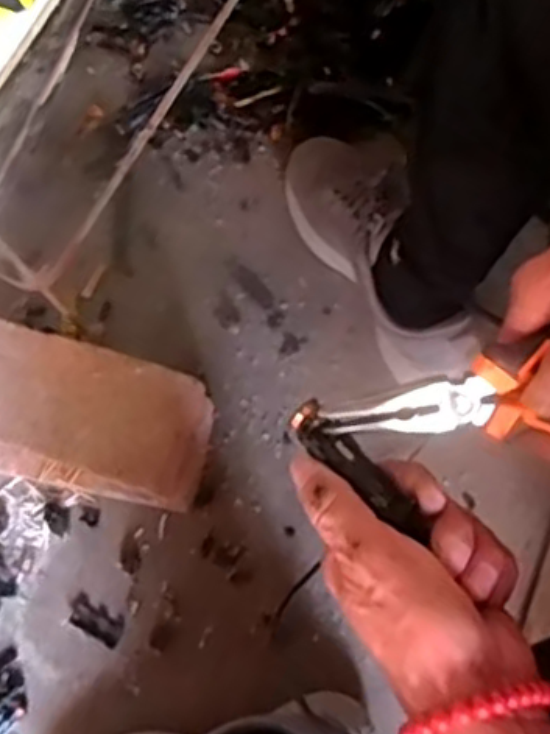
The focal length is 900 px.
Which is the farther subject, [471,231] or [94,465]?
[94,465]

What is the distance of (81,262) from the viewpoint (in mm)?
868

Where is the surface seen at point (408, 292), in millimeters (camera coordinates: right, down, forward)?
(111, -64, 751)

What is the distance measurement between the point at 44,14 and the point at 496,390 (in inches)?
11.32

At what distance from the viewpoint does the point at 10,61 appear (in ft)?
1.40

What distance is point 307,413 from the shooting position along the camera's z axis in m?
0.40

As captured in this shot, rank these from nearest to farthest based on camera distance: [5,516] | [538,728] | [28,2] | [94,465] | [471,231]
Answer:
[538,728] → [28,2] → [471,231] → [94,465] → [5,516]

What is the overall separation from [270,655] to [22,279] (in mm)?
365

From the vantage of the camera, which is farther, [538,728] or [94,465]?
[94,465]

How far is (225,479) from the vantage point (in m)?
0.81

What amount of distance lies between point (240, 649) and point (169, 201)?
410 mm

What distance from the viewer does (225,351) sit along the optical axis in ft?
2.76

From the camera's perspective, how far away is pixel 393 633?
341mm

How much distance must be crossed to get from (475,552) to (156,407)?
1.325 feet

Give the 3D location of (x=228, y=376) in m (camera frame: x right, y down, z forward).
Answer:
(-0.043, 0.006, 0.836)

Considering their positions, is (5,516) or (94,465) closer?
(94,465)

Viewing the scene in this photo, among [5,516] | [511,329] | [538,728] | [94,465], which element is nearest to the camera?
[538,728]

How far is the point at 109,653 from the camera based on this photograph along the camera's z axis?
78.5cm

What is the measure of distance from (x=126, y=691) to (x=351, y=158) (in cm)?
50.1

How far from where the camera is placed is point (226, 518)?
806 millimetres

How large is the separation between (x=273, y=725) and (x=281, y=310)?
345 mm

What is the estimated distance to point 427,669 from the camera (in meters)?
0.34

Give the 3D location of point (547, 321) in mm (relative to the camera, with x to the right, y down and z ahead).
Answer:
(110, -19, 369)
